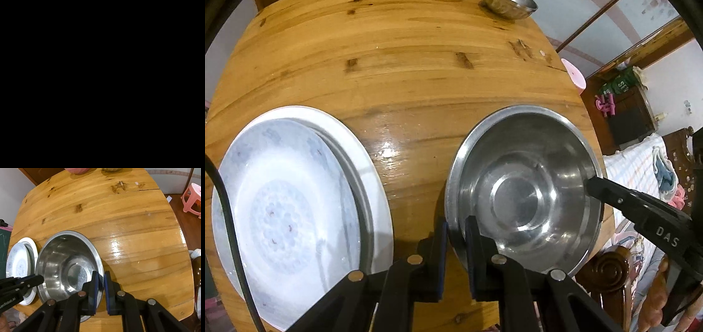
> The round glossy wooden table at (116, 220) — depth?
The camera is 8.5 in from the round glossy wooden table at (116, 220).
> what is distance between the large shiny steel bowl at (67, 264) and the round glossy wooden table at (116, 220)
Close to 5.5 in.
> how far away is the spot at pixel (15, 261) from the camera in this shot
Maybe 10.5 in.
